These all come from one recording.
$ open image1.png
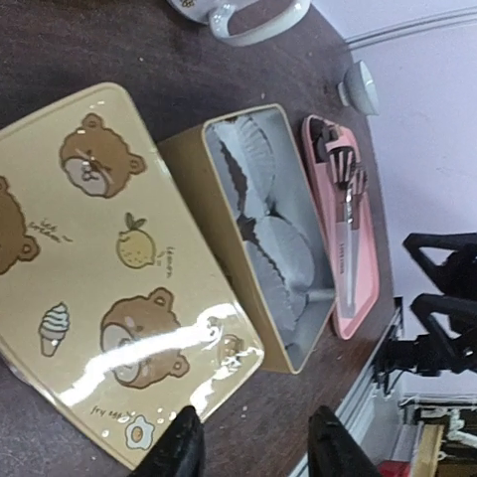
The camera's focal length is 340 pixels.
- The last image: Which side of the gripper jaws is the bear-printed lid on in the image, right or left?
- Left
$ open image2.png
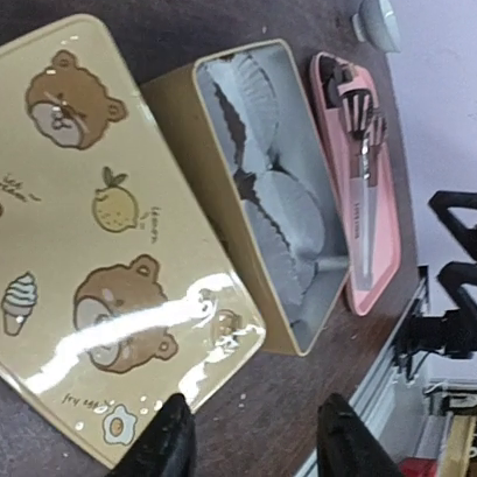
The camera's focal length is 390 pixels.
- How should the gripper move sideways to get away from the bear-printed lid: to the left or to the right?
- Right
